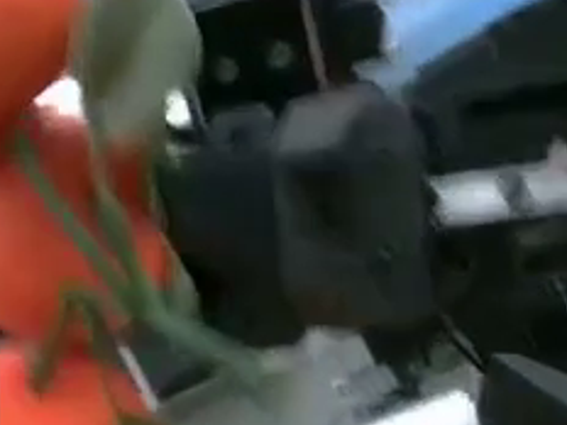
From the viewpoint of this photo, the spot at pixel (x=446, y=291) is 8.4 in away.
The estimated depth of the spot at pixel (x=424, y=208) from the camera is 7.9 in.
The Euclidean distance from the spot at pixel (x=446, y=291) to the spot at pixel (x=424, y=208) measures 1.0 in.
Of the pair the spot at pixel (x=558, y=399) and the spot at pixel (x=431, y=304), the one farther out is the spot at pixel (x=431, y=304).
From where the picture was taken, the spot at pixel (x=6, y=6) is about 4.3 in away.
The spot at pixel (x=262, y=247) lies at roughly 6.8 in from the camera.
